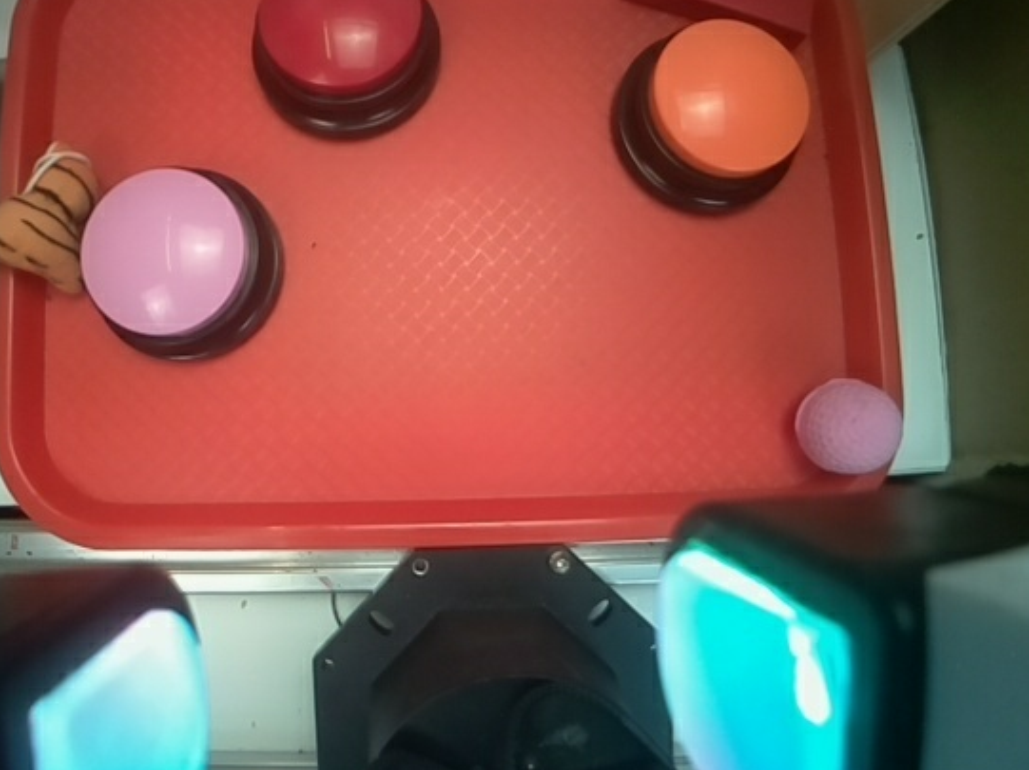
[request] How much jaw opening does the pink ball require?
A. 0.03 metres
B. 0.07 metres
C. 0.04 metres
[reply] C
[request] What's the depth to the striped orange plush toy?
A. 0.17 metres
B. 0.25 metres
C. 0.12 metres
[reply] B
[request] How far does the camera sit from the orange-capped button seen at x=727, y=99?
A. 0.42 metres
B. 0.26 metres
C. 0.69 metres
[reply] B
[request] What is the distance between the camera and the pink-capped button seen at x=168, y=255?
A. 0.47 metres
B. 0.25 metres
[reply] B
